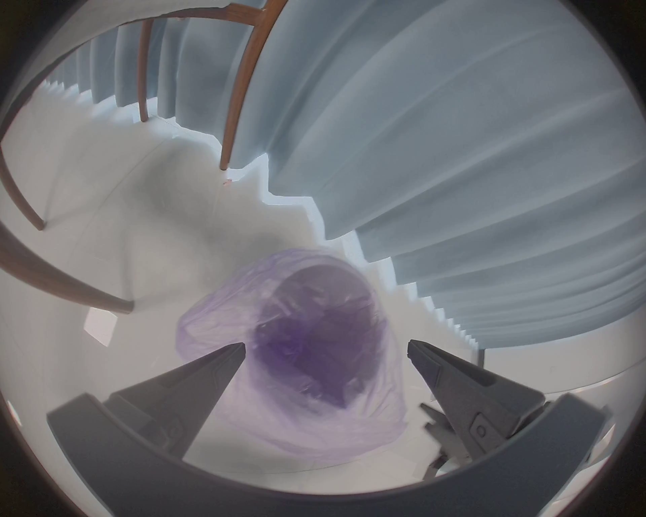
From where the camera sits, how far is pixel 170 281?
29.6cm

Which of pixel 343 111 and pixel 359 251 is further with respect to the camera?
pixel 359 251

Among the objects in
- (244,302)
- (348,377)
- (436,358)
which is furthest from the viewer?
(348,377)

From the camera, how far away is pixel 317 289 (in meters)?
0.239

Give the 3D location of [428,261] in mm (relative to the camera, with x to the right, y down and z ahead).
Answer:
(363, 8, 542)

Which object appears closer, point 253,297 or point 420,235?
point 253,297

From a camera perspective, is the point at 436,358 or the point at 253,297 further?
the point at 253,297

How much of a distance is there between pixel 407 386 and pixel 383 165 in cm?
87.0

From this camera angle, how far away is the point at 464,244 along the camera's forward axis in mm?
437

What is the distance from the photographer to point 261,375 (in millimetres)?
167

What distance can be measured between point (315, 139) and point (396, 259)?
52.2cm

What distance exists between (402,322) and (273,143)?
84.4cm

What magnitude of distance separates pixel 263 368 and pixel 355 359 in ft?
0.477

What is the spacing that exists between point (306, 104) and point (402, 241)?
16.19 inches

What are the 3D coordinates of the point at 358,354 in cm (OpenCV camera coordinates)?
(5.6, 15.3, 25.4)

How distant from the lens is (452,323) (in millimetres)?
1016

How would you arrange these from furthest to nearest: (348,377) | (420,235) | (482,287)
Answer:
(482,287), (420,235), (348,377)

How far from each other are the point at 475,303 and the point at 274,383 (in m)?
0.948

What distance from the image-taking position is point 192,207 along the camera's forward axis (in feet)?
1.174

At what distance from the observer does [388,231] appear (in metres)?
0.483

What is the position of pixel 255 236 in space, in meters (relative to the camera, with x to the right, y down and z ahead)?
(-0.179, -0.058, 0.439)

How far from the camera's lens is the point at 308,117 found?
28.8 centimetres

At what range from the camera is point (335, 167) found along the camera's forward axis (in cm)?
40.1
